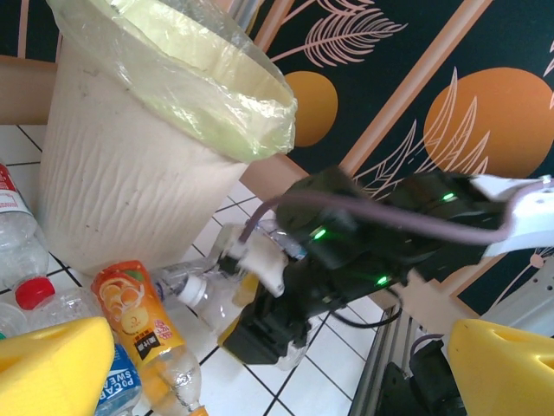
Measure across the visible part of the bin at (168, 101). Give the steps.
Physical span ~ 26.8 cm
Opposite edges: (47, 132), (291, 145)
Span in the image = sqrt((291 - 47)**2 + (145 - 132)**2) = 244 px
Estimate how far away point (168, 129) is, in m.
0.318
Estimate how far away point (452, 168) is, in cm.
71.5
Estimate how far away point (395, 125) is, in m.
0.744
